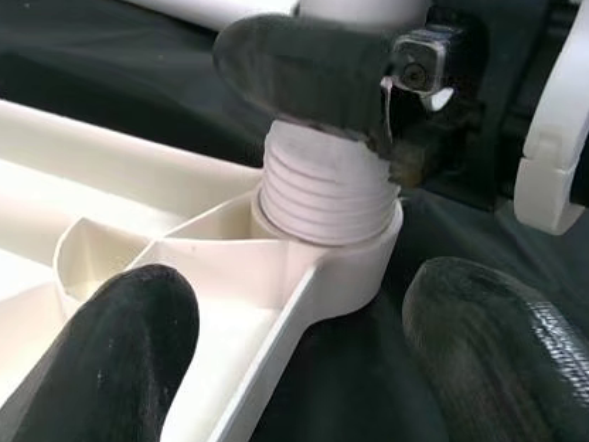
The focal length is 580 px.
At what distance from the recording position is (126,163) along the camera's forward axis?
269 mm

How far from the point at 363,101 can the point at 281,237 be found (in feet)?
0.293

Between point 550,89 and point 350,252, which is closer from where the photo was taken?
point 550,89

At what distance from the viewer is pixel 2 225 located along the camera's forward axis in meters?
0.244

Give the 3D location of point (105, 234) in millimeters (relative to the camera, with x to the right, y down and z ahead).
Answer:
(-75, 5, 222)

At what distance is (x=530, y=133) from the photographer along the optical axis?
13.1 centimetres

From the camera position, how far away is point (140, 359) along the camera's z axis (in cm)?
7.0

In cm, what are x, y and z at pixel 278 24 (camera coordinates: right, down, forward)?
(-0.5, -5.3, 16.0)

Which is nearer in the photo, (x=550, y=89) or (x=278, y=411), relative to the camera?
(x=550, y=89)

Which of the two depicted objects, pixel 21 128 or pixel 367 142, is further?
pixel 21 128

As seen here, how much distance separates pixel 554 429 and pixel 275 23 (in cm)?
12.9

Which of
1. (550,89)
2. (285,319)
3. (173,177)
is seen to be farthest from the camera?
(173,177)

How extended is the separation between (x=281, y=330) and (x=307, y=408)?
0.040 m

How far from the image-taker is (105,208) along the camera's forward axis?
0.269 meters

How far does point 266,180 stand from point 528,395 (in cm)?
16.6

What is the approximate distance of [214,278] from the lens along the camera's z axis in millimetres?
220

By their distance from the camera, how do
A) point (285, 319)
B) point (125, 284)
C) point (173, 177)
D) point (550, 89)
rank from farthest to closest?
1. point (173, 177)
2. point (285, 319)
3. point (550, 89)
4. point (125, 284)

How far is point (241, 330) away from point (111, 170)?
112mm

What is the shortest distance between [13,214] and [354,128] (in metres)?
0.168

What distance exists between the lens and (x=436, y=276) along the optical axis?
0.095 metres

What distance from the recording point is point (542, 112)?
0.422 ft

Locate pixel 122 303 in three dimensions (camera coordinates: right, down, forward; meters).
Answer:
(-0.024, 0.012, 0.079)

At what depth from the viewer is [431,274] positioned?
0.319 feet
